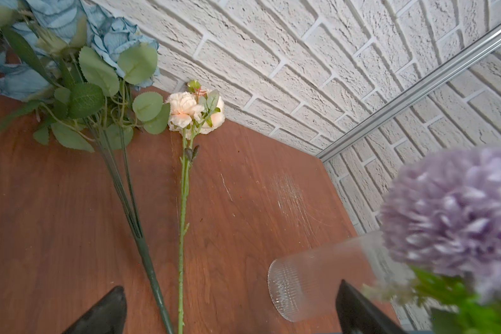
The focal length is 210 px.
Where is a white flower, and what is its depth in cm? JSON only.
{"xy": [186, 109], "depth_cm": 34.7}
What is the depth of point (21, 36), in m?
0.191
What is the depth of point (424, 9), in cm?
43.7
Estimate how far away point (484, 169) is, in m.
0.077
